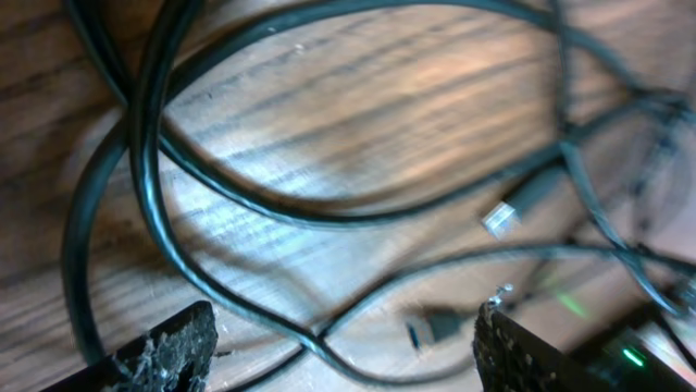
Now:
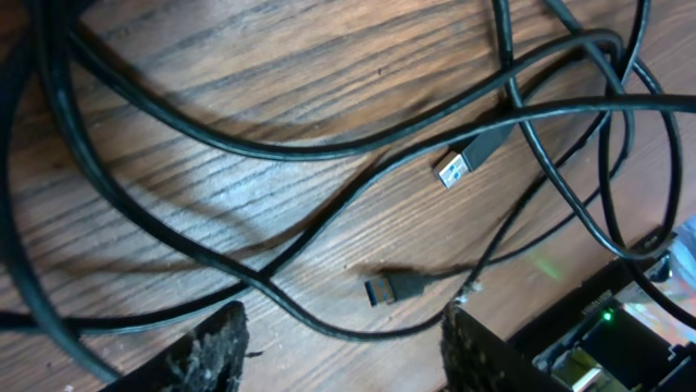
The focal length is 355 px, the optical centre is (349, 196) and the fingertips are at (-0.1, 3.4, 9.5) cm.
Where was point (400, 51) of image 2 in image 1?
[463, 107]
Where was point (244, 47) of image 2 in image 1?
[317, 107]
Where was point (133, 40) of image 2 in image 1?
[215, 104]
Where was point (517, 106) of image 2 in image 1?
[572, 162]
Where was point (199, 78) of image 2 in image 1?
[270, 137]
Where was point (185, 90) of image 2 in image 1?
[256, 149]
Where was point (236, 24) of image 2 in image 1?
[313, 87]
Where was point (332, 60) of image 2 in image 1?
[397, 117]
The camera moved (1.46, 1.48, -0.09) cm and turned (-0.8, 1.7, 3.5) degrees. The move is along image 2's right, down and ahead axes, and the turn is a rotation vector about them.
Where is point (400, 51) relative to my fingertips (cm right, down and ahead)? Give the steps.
Same point in image 1: (463, 107)
Lens distortion: small
With the camera's turn undone = (463, 107) rotated by (0.8, -1.7, -3.5) degrees = (446, 96)
Disparity in x = 446 - 400 = 46 px
Pixels from centre = 446 - 349 = 97 px
Depth = (focal length * move right - pixels from centre * move ahead) / disparity = (355 * 1.46 - 97 * (-0.09)) / 46 = (518.3 - (-8.73)) / 46 = 527.03 / 46 = 11.5 cm
Right of the camera = (x - centre x) * depth / focal length = (400 - 349) * 11.5 / 355 = 1.7 cm
Down from the camera = (y - centre y) * depth / focal length = (51 - 196) * 11.5 / 355 = -4.7 cm
Offset = (right, down, depth) - fingertips = (1.7, -4.7, 11.5) - (-0.1, 3.4, 9.5) = (1.8, -8.1, 2.0) cm
Between the fingers? no
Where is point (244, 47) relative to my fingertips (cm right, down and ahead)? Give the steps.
Same point in image 1: (317, 107)
Lens distortion: small
With the camera's turn undone = (317, 107) rotated by (0.8, -1.7, -3.5) degrees = (301, 104)
Disparity in x = 301 - 244 = 57 px
Pixels from centre = 301 - 349 = -48 px
Depth = (focal length * move right - pixels from centre * move ahead) / disparity = (355 * 1.46 - (-48) * (-0.09)) / 57 = (518.3 - 4.32) / 57 = 513.98 / 57 = 9.0 cm
Right of the camera = (x - centre x) * depth / focal length = (244 - 349) * 9.0 / 355 = -2.7 cm
Down from the camera = (y - centre y) * depth / focal length = (47 - 196) * 9.0 / 355 = -3.8 cm
Offset = (right, down, depth) - fingertips = (-2.7, -3.8, 9.0) - (-0.1, 3.4, 9.5) = (-2.6, -7.2, -0.5) cm
Between the fingers? no
